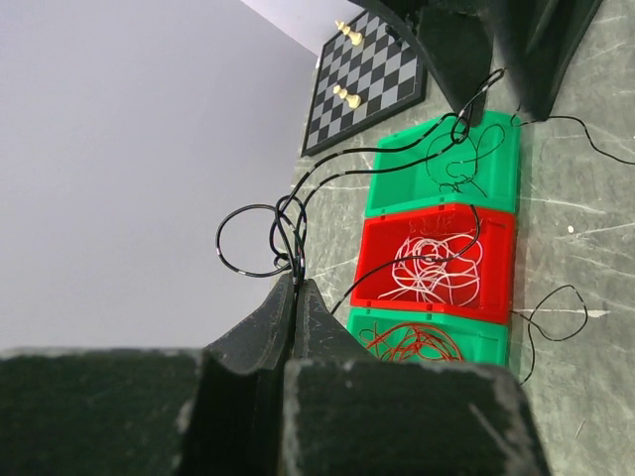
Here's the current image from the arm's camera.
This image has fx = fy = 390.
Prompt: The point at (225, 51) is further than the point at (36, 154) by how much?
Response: Approximately 0.23 m

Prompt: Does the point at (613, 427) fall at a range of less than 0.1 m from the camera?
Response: No

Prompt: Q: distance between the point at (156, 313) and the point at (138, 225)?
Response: Approximately 0.16 m

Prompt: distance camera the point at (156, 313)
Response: Approximately 0.69 m

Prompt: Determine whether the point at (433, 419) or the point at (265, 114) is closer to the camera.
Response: The point at (433, 419)

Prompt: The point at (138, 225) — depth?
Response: Approximately 0.68 m

